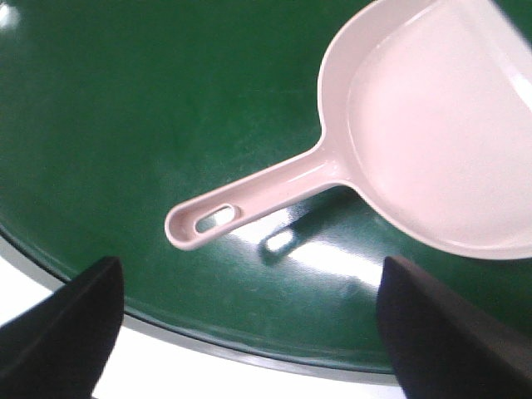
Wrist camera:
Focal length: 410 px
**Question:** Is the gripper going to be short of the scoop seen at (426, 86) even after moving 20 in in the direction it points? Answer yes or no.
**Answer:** no

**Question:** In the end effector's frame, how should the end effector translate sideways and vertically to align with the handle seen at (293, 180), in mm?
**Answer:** right 29 mm, then down 29 mm

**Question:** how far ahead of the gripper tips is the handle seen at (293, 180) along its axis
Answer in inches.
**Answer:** 6.1 in

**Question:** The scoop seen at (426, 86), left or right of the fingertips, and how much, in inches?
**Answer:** right 5.6 in

